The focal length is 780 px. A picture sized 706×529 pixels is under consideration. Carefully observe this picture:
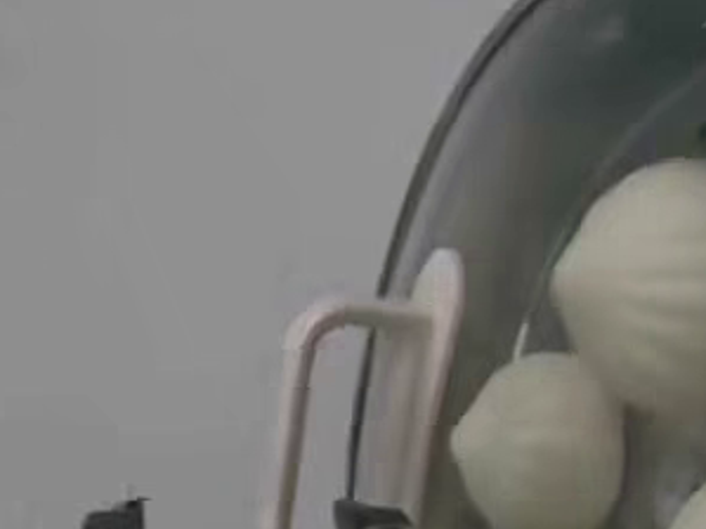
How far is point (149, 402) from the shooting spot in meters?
0.490

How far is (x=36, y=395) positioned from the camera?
1.547ft

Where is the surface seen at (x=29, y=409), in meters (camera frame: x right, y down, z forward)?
(-0.209, 0.093, 0.470)

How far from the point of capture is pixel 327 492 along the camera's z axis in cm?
51.8

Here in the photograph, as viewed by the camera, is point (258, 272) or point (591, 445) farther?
point (258, 272)

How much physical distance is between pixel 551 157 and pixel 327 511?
0.312 meters

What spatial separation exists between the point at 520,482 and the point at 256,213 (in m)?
0.275

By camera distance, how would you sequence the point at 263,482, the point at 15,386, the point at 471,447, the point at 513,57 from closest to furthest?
the point at 513,57 → the point at 471,447 → the point at 15,386 → the point at 263,482

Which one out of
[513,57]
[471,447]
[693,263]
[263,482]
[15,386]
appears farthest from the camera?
[263,482]

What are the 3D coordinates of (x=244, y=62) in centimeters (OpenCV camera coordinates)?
(-7.2, -13.1, 51.4)

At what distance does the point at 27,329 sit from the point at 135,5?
0.220m

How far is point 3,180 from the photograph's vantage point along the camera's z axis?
0.471m

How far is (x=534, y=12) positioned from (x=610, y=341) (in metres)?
0.104

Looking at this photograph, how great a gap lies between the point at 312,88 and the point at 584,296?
0.313 metres

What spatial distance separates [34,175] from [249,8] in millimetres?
177

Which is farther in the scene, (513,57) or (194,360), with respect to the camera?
(194,360)

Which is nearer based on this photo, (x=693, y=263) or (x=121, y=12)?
(x=693, y=263)

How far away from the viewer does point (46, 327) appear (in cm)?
47.5

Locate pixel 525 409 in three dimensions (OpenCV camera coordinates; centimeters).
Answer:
(6.2, 5.4, 30.1)

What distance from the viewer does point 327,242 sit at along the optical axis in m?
0.524

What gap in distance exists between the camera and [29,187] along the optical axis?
47.6 cm

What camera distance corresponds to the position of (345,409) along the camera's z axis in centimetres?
52.2

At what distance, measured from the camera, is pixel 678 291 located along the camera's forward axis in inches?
9.34
